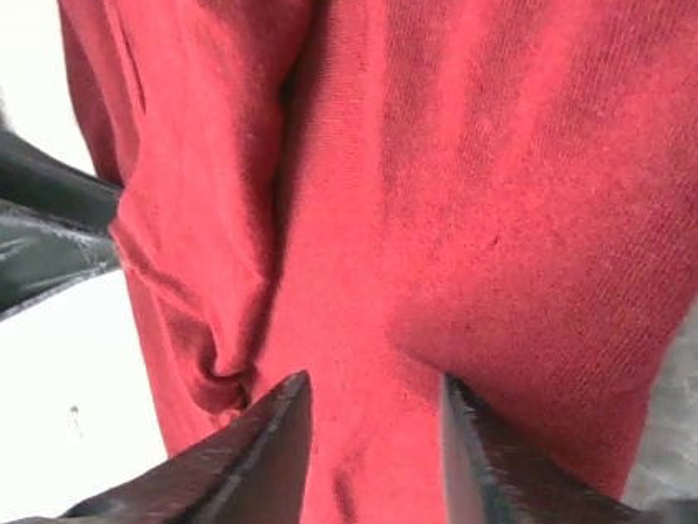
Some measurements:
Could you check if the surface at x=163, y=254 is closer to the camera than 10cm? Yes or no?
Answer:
No.
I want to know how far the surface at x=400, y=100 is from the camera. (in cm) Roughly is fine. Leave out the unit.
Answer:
12
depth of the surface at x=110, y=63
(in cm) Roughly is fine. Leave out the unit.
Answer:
23
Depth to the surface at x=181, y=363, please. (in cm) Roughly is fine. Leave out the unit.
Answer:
24
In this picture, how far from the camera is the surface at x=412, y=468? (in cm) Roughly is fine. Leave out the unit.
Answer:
17
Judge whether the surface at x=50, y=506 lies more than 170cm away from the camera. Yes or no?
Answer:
No.
